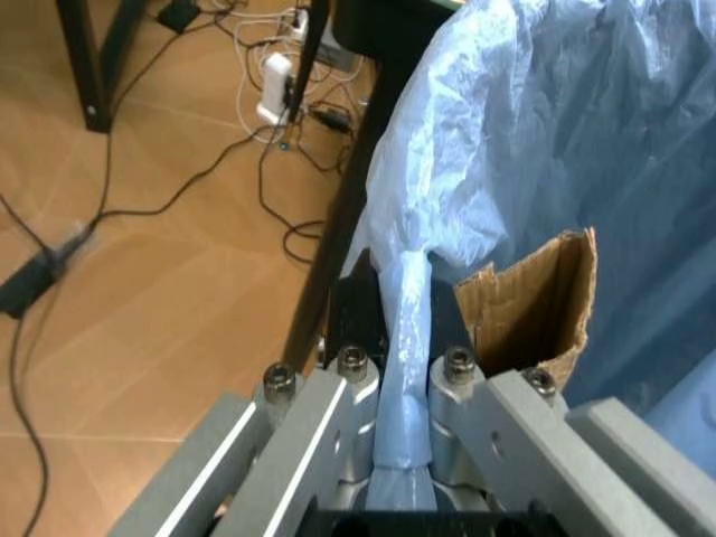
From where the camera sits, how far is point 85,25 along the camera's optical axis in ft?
2.79

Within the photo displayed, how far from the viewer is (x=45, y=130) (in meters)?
0.97

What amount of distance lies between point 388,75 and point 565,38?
19.8cm

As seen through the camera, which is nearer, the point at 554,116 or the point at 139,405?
the point at 554,116

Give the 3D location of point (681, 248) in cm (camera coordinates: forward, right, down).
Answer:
(16.5, 14.7, -0.8)

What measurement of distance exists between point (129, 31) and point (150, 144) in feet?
1.15

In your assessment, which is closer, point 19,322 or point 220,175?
point 19,322

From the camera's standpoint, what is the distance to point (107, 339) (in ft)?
2.58

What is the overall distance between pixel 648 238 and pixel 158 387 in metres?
0.85

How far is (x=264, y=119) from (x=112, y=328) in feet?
2.29

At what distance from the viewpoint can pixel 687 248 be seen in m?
0.16

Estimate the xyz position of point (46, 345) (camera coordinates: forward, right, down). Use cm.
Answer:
(74.6, -65.3, 11.6)

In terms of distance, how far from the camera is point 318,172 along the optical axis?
1225 millimetres

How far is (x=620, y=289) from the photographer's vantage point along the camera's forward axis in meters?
0.18

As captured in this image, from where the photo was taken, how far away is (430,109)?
112 millimetres

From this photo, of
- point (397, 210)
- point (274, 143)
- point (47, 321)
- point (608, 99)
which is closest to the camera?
point (397, 210)

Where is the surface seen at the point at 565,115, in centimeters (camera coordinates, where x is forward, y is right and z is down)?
(15.7, 9.0, -5.1)

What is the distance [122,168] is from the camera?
993 mm

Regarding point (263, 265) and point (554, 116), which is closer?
point (554, 116)

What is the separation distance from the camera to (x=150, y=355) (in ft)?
2.62

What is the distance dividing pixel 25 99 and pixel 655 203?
139.0 centimetres

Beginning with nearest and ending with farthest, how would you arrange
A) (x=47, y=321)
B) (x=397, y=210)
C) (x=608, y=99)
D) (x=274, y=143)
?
(x=397, y=210), (x=608, y=99), (x=47, y=321), (x=274, y=143)

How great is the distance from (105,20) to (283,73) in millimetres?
658
